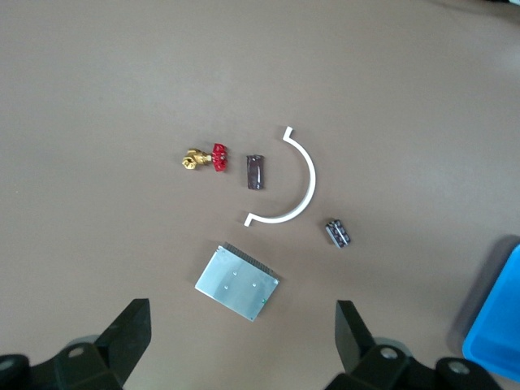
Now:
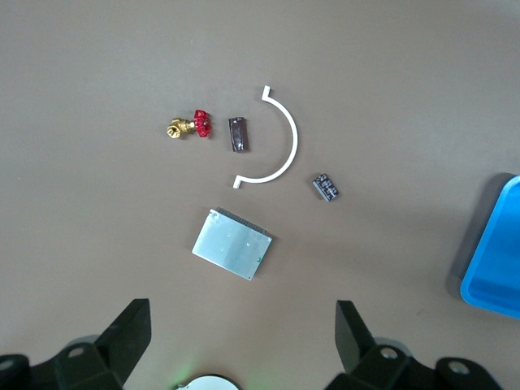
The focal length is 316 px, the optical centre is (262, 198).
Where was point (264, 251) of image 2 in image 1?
[270, 293]
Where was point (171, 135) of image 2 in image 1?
[186, 166]
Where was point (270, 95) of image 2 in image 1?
[291, 136]
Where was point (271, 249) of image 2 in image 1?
[277, 292]
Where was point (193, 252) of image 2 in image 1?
[196, 287]
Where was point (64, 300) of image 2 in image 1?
[50, 323]
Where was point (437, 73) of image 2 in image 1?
[458, 132]
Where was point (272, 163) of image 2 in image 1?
[286, 204]
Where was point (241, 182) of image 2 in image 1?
[253, 220]
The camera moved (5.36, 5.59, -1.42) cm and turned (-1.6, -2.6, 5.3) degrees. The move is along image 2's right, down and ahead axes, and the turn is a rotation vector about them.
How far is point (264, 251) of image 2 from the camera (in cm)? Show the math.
Same point in image 1: (270, 293)
Lens distortion: small
With the camera's turn undone = (270, 293) rotated by (1.6, 2.6, -5.3) degrees = (293, 282)
Disparity in y = 282 - 251 = 31 px
Pixels from centre = 282 - 198 = 84 px
Depth = (focal length · move down - pixels from centre · move ahead) / disparity = (316 · 5.59 - 84 · (-1.42)) / 31 = (1766.44 - (-119.28)) / 31 = 1885.72 / 31 = 60.8 cm
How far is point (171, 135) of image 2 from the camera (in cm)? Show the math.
Same point in image 1: (186, 166)
Lens distortion: small
With the camera's turn undone = (186, 166) rotated by (1.6, 2.6, -5.3) degrees = (198, 164)
Disparity in y = 164 - 135 = 29 px
Pixels from centre = 164 - 198 = -34 px
Depth = (focal length · move down - pixels from centre · move ahead) / disparity = (316 · 5.59 - (-34) · (-1.42)) / 29 = (1766.44 - 48.28) / 29 = 1718.16 / 29 = 59.2 cm
